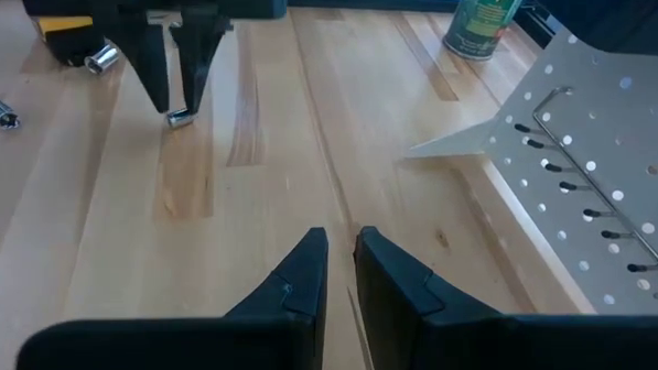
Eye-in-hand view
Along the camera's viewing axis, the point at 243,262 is 24.6 cm out.
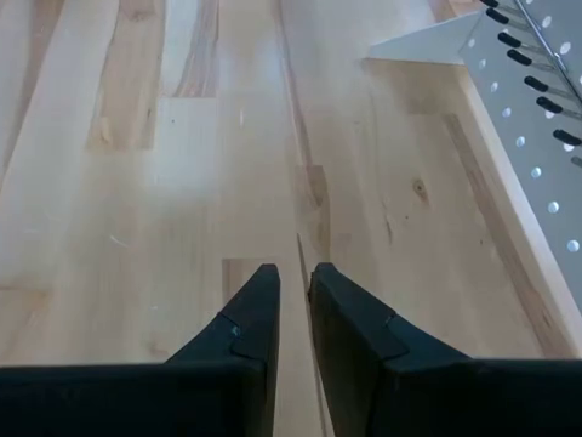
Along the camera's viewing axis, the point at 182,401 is 3.5 cm out.
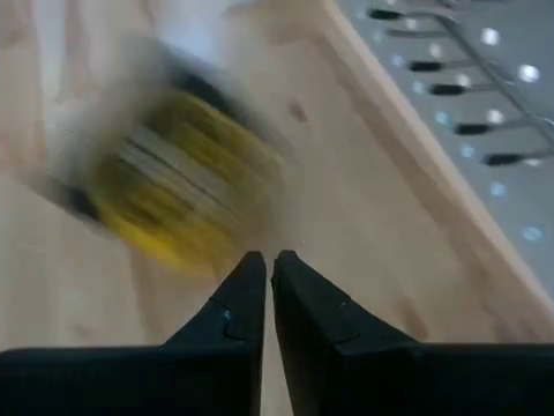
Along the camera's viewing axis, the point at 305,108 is 25.5 cm out.
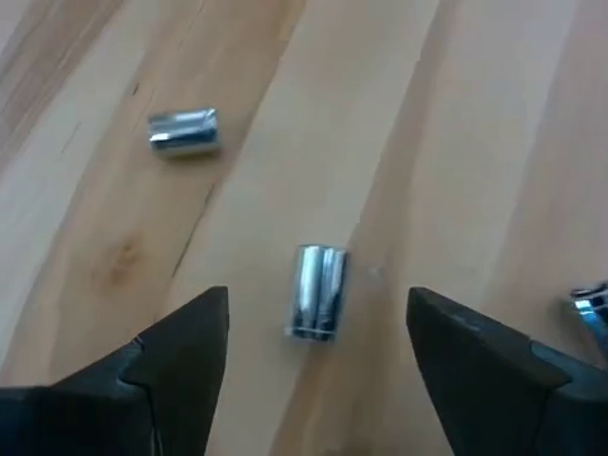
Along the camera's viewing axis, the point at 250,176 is 13.0 cm out.
